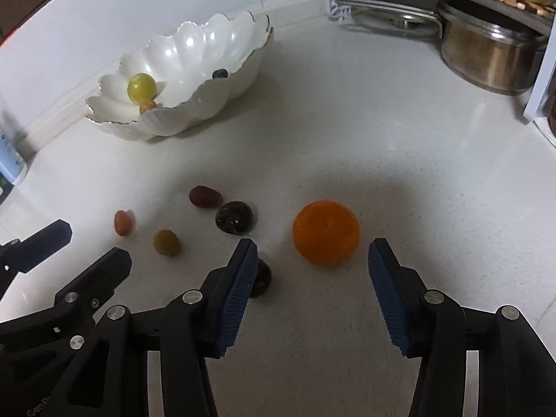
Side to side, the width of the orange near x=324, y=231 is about 4 cm.
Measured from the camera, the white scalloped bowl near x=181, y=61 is 40 cm away.
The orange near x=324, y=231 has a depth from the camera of 17 cm.
